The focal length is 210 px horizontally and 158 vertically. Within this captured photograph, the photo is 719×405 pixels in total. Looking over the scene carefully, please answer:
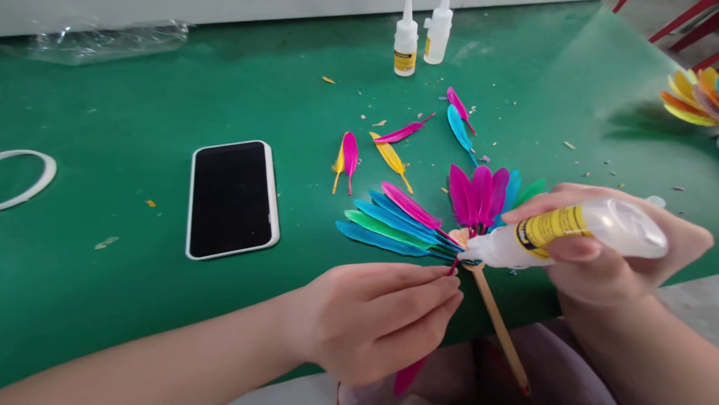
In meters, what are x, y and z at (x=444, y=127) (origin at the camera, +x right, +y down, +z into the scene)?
(0.105, -0.124, 0.243)

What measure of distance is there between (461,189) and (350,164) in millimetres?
126

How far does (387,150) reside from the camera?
0.242m

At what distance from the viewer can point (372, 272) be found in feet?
0.442

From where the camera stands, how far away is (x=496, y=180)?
0.625 ft

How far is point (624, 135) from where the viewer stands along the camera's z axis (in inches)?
8.08

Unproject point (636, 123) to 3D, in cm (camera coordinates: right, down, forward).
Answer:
(36.5, -13.7, 20.7)

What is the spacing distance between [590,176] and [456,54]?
0.302m

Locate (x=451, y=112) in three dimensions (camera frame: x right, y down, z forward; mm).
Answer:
(116, -151, 245)

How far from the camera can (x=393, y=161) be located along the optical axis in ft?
0.776

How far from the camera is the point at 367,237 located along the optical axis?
0.650 feet

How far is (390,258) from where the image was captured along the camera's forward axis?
0.207 m

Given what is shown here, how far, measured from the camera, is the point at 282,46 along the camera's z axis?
13.15 inches

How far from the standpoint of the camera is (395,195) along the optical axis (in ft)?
0.675

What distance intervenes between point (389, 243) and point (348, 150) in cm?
14.4
